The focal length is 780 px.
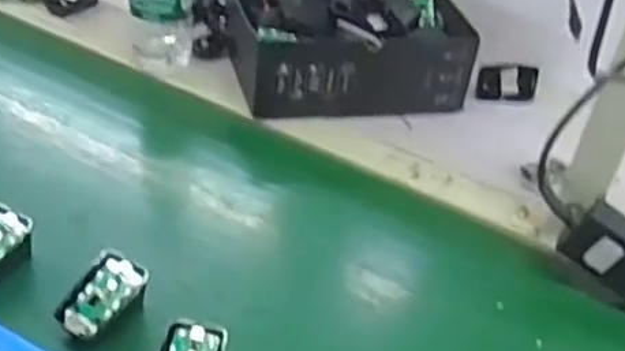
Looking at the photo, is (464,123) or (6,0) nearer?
(464,123)

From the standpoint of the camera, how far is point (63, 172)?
2.570ft

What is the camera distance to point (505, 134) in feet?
2.747

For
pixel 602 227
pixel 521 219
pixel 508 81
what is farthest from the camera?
pixel 508 81

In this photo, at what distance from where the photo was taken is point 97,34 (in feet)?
3.238

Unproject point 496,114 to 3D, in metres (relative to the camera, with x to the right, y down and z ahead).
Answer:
(0.203, -0.067, 0.876)

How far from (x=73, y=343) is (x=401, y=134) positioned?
0.412 m

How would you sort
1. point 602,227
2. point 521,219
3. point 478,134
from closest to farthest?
point 602,227 < point 521,219 < point 478,134

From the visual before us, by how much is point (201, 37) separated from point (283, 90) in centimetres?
17.7

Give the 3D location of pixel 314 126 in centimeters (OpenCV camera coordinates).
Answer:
(0.2, -5.2, 84.3)

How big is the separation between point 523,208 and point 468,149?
0.337 ft

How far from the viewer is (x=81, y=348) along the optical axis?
587mm

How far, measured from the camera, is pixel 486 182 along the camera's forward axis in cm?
77.7

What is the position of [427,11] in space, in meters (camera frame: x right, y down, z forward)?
(0.135, -0.191, 0.935)

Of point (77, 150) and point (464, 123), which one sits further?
point (464, 123)

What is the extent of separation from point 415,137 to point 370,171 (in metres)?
0.072

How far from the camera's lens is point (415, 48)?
820 mm

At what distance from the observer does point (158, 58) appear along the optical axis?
887mm

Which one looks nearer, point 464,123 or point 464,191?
point 464,191

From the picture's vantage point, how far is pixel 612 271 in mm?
644

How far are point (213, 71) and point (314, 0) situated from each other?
146mm

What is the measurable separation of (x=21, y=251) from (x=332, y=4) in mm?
450

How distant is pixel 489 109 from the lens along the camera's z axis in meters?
0.889
